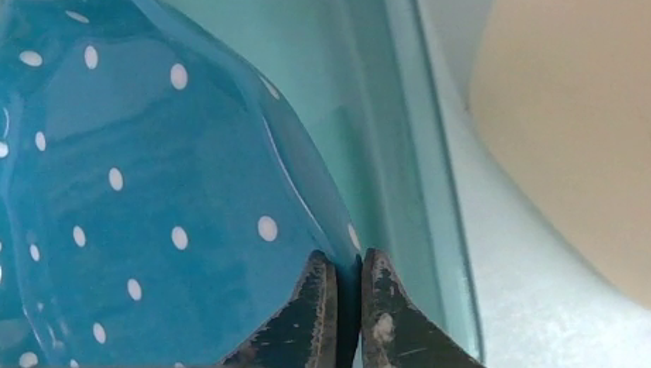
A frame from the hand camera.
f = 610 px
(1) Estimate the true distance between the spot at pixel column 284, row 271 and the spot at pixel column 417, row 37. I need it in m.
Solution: Approx. 0.188 m
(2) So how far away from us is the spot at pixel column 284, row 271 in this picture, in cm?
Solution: Approx. 16.8 cm
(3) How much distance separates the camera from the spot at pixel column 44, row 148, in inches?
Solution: Approx. 8.6 in
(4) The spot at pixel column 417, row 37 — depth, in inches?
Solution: Approx. 12.4 in
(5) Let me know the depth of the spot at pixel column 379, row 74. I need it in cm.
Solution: Approx. 32.1 cm
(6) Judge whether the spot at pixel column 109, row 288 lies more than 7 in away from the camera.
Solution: Yes
